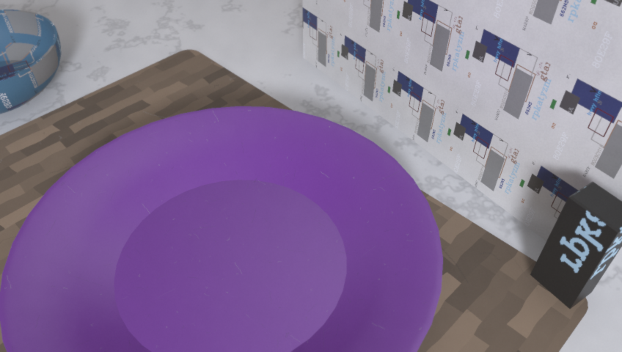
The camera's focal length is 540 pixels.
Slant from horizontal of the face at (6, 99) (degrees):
69
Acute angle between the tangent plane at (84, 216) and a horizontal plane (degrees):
29
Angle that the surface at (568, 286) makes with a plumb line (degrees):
0
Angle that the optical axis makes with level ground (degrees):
45
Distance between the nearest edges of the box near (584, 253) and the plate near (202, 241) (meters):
0.047
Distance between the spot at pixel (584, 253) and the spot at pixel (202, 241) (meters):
0.176
